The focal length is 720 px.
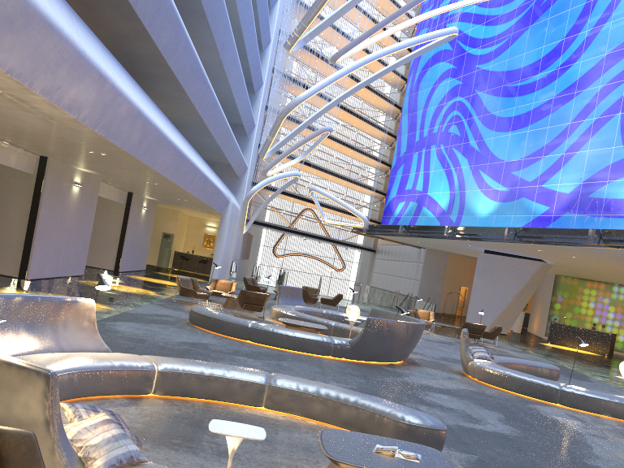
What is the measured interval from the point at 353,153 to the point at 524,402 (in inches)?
1886

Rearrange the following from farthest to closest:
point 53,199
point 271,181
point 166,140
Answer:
point 271,181 > point 53,199 > point 166,140

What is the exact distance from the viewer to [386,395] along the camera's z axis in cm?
1151

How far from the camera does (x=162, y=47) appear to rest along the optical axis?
53.8ft

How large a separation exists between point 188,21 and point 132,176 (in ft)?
21.0

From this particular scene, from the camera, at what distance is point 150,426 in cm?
696

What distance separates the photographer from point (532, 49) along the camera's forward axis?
33.6 m

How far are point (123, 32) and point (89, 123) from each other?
7004 millimetres

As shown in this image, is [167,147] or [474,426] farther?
[167,147]

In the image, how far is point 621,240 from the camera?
25.0 meters

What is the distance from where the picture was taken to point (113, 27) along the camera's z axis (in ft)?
58.4

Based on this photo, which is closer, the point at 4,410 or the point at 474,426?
the point at 4,410

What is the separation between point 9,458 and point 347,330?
50.3 ft

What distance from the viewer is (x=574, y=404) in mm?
13786

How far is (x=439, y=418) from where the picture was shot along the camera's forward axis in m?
10.4

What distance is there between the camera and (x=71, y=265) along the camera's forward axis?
75.9ft

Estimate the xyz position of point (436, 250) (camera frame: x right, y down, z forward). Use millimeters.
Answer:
(8619, 1169, 50348)

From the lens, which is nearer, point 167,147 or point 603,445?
point 603,445

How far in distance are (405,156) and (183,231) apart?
48.3ft

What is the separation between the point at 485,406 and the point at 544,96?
75.0 ft

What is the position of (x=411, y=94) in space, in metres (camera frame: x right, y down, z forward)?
(6.12, -8.59, 45.13)

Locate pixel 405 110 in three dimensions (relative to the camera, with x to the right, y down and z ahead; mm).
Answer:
(5783, -7668, 45561)

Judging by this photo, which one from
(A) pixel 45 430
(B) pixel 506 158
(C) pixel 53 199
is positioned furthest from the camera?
(B) pixel 506 158
